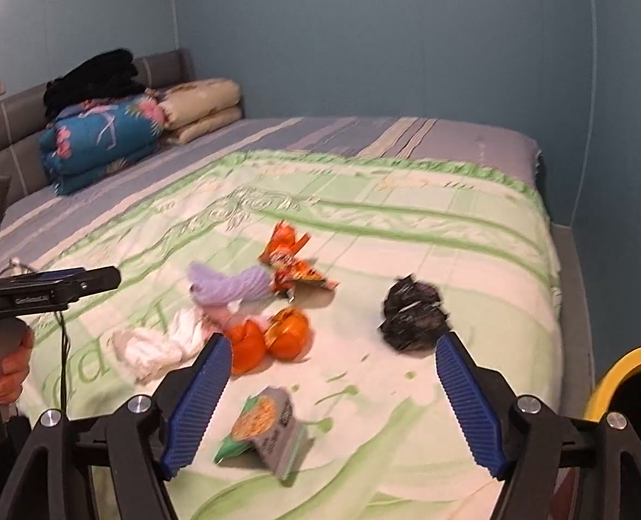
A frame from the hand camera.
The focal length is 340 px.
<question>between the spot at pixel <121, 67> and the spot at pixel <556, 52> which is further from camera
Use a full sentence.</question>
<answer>Of the spot at pixel <121, 67> and the spot at pixel <556, 52>, the one sitting further away is the spot at pixel <121, 67>.</answer>
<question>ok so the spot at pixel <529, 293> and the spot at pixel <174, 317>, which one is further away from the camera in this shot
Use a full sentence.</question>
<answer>Between the spot at pixel <529, 293> and the spot at pixel <174, 317>, the object deeper in the scene is the spot at pixel <174, 317>.</answer>
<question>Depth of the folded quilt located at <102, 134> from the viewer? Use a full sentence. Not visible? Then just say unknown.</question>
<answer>The camera sees the folded quilt located at <102, 134> at a depth of 1200 mm.</answer>
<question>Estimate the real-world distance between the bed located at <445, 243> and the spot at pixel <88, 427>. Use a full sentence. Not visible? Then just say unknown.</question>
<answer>The estimated distance from the spot at pixel <88, 427> to the bed located at <445, 243> is 491 mm.</answer>
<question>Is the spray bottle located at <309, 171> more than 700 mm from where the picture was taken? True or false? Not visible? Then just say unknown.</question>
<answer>unknown</answer>
